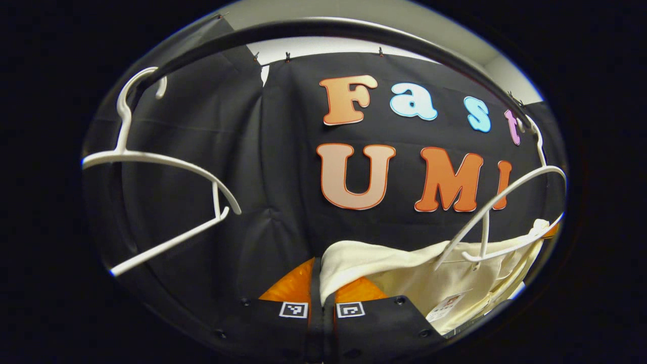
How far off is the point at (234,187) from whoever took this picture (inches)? 23.4 inches
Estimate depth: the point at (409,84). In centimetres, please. 61.1 centimetres
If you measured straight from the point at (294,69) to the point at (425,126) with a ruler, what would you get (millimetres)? 875 millimetres
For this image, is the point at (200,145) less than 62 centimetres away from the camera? Yes
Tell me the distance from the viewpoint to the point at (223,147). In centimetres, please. 52.1 centimetres
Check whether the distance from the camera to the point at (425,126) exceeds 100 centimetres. No
